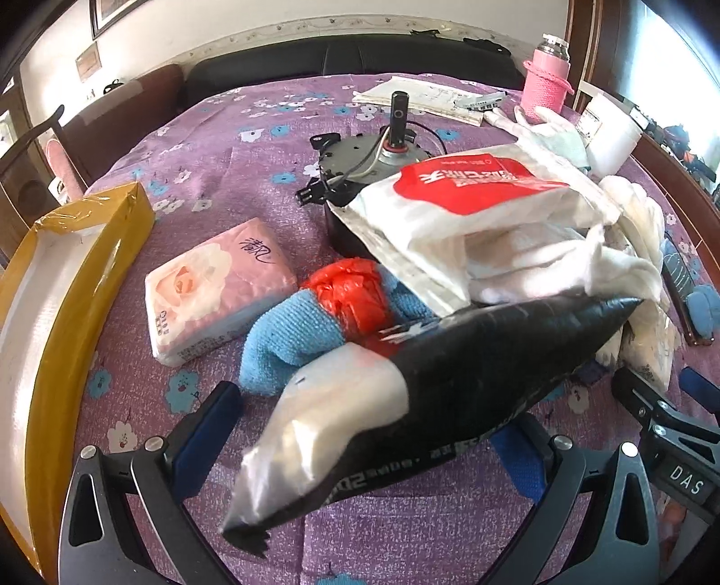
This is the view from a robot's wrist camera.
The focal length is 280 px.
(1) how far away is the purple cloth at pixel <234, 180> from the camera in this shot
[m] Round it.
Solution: approximately 0.21 m
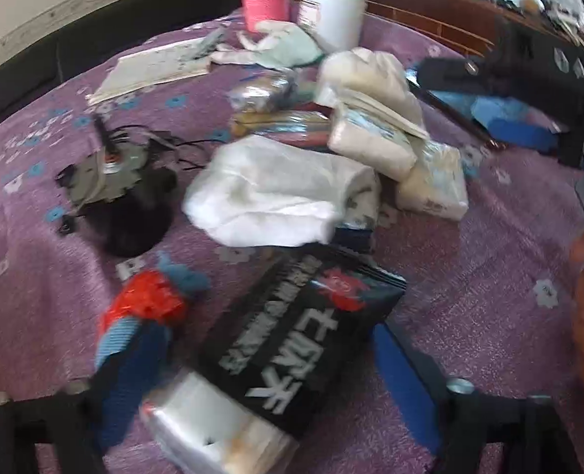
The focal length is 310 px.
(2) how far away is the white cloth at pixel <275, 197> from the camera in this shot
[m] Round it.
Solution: approximately 0.15 m
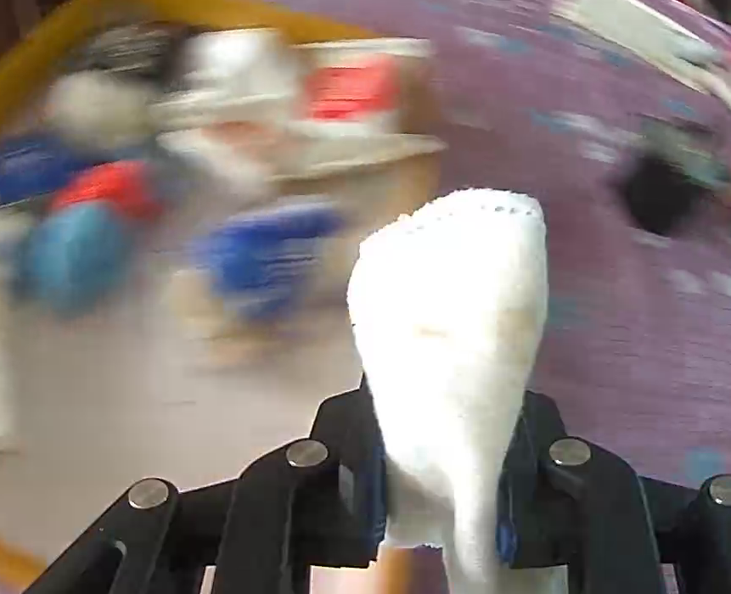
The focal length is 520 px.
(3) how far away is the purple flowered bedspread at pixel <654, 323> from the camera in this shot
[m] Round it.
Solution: approximately 0.26 m
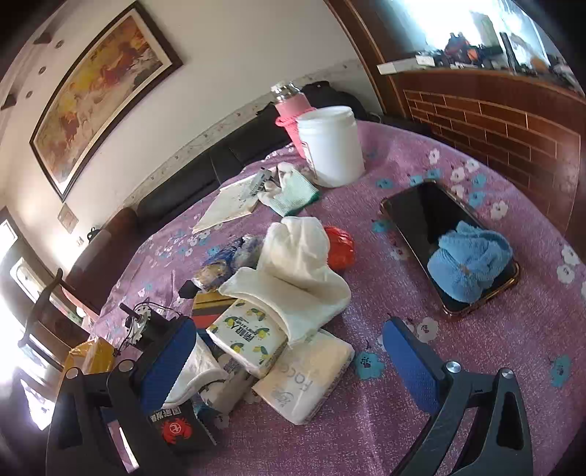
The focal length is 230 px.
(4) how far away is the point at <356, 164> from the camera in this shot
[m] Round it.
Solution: approximately 0.29 m
